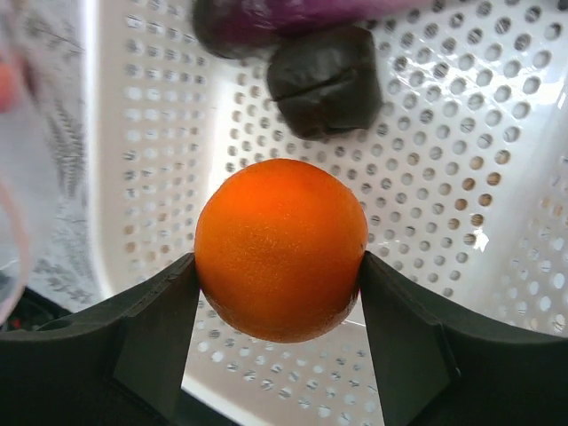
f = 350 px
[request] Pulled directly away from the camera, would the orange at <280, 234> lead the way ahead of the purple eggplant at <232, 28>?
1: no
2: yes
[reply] 1
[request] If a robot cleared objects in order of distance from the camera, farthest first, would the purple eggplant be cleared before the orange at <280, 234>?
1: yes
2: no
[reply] 1
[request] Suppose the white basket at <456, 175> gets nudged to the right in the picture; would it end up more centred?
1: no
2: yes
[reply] 1
